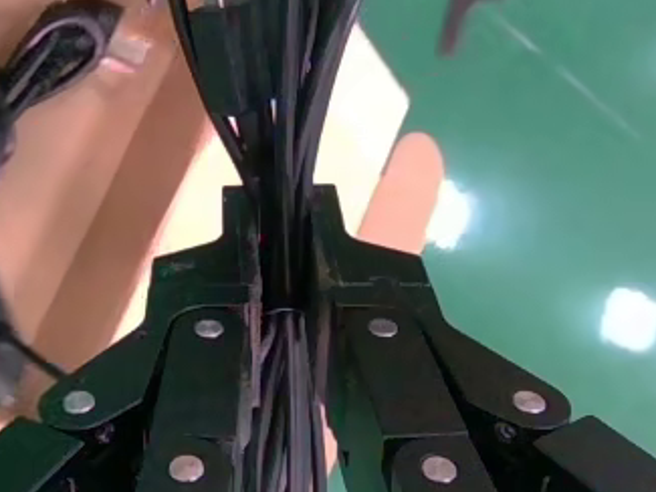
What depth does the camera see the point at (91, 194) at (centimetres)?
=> 44.3 centimetres
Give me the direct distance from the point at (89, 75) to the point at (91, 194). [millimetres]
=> 61 millimetres
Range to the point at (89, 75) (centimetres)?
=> 43.4 centimetres
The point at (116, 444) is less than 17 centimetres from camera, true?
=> yes
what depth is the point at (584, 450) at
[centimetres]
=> 9.8 centimetres
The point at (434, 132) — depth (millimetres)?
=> 621 millimetres
